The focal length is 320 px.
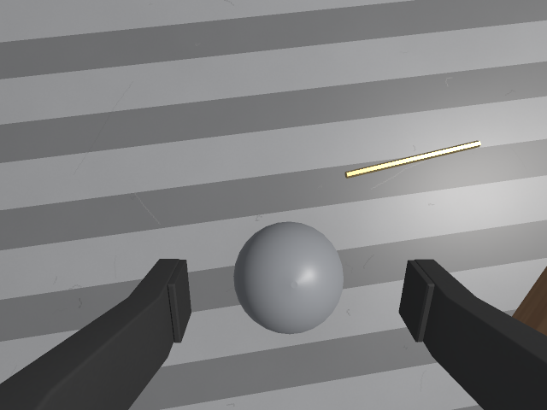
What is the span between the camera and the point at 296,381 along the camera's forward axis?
14.5 centimetres

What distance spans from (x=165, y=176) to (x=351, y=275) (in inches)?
3.86

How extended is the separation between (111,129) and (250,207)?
0.244 ft

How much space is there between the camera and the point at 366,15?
0.161 meters

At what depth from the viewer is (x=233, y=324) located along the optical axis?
0.146 metres

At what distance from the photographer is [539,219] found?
0.513 feet

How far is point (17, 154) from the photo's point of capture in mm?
147

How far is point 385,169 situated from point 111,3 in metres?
0.154

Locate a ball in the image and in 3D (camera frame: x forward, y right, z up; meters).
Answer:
(288, 278), at (0.106, 0.005, -0.024)

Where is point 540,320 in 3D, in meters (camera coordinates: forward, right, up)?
(0.138, 0.115, -0.050)

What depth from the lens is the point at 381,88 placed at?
0.158 meters

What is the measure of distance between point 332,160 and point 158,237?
0.089 metres

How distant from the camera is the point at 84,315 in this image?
0.143 meters

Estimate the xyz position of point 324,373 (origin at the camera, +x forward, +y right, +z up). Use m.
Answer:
(0.146, 0.023, -0.076)

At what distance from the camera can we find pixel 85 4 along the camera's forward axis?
15.4 cm
